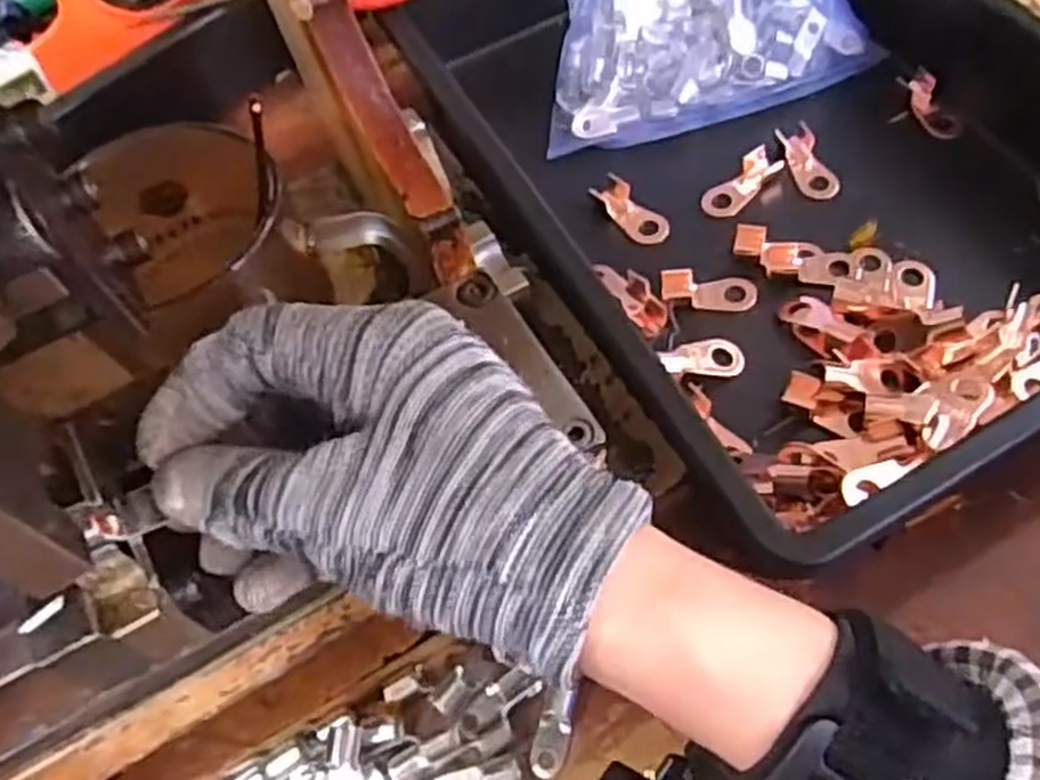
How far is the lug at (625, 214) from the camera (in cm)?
43.6
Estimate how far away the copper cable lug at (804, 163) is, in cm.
44.3
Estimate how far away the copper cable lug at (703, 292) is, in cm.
40.5
